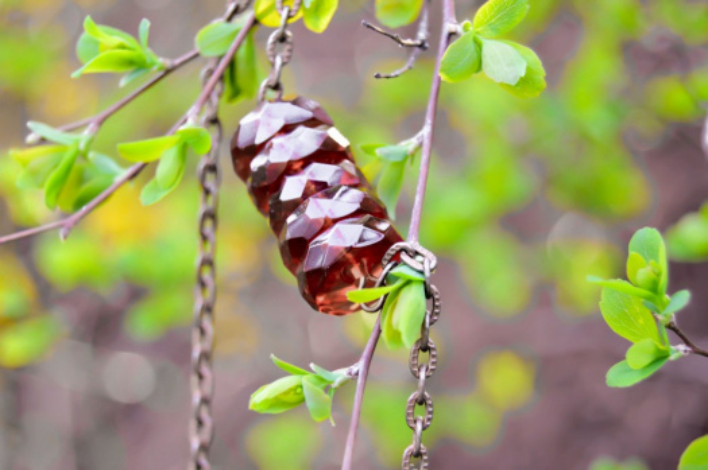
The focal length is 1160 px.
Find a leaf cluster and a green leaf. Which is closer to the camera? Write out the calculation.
Leaf cluster: pixel (641, 310), depth ≈ 23.7 cm
Green leaf: pixel (112, 62), depth ≈ 26.9 cm
Depths: 23.7 < 26.9
Answer: leaf cluster
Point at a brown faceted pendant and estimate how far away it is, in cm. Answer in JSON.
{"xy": [312, 199], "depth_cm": 23.9}
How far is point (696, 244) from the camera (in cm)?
34.6
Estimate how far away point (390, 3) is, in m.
0.282
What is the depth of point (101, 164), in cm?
29.0
